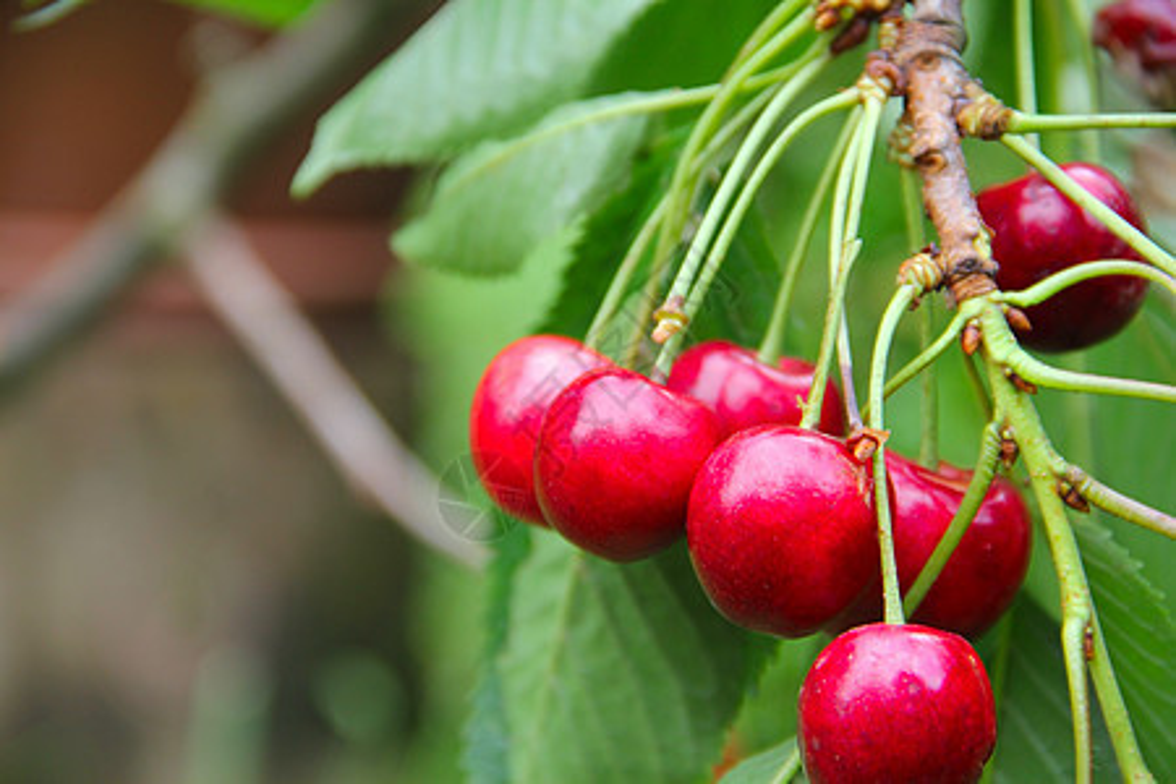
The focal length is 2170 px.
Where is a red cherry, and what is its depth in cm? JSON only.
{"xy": [782, 529], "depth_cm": 21.3}
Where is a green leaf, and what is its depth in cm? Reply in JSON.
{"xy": [523, 189], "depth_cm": 28.5}
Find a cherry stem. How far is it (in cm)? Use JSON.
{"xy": [845, 239], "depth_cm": 22.7}
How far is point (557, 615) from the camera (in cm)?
27.7
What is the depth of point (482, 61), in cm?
29.2
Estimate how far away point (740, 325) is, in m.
0.274
